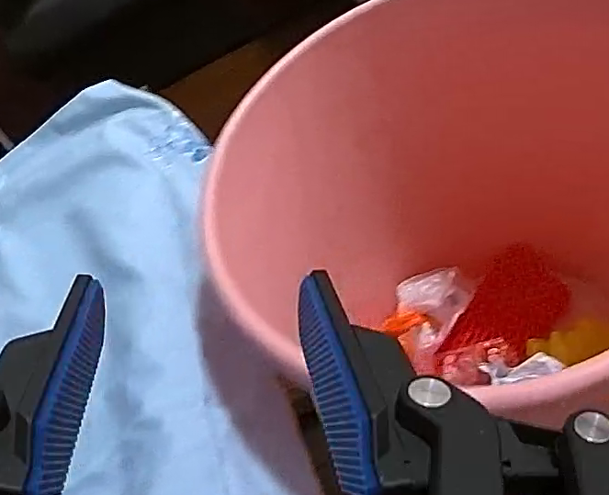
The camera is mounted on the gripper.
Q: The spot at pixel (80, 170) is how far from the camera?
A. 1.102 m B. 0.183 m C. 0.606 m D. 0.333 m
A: D. 0.333 m
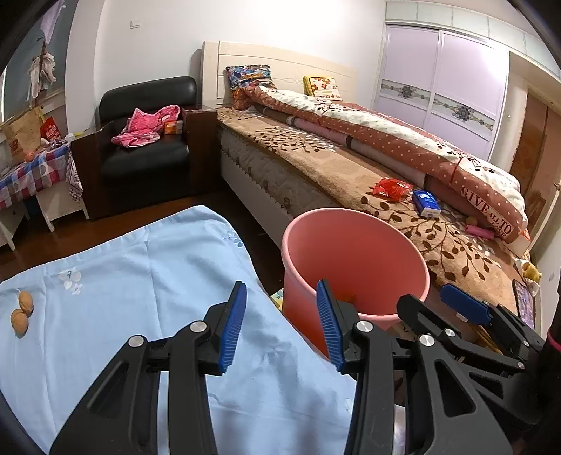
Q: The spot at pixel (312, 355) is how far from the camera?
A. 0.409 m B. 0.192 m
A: B. 0.192 m
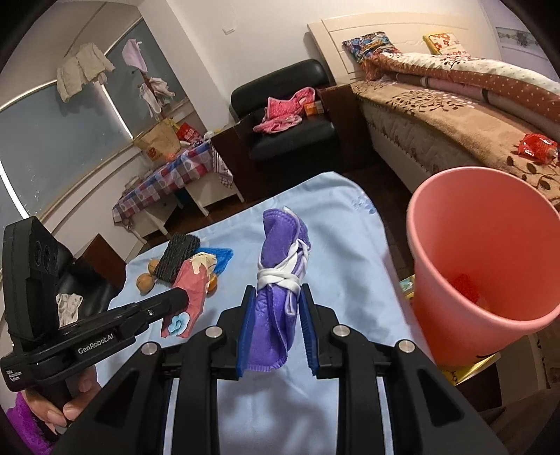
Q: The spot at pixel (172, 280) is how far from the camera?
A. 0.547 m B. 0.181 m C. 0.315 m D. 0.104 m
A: C. 0.315 m
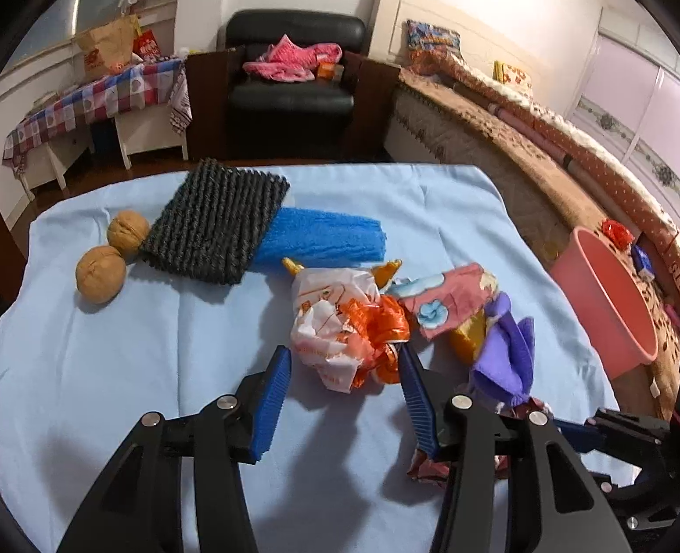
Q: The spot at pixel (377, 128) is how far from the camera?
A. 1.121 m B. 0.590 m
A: A. 1.121 m
